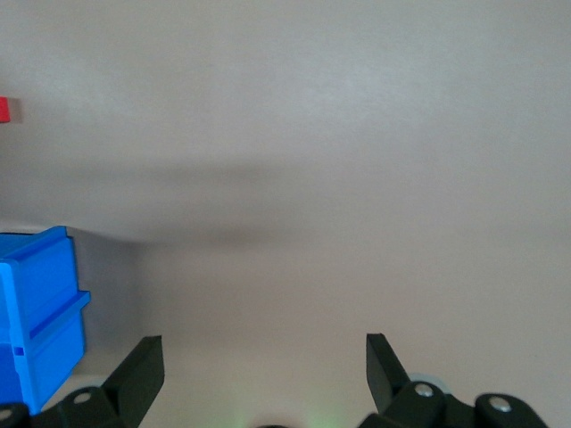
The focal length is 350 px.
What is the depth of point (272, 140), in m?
0.514
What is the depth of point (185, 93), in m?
0.500
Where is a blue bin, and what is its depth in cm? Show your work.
Pixel: (42, 302)
Edge pixels: (45, 231), (45, 403)
Size in the image = 403 − 231 = 172 px
Physical size ≈ 24.8 cm
Distance = focal length × physical size ÷ size in the image = 350 × 24.8 ÷ 172 = 50.5 cm
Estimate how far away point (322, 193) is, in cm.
53.3
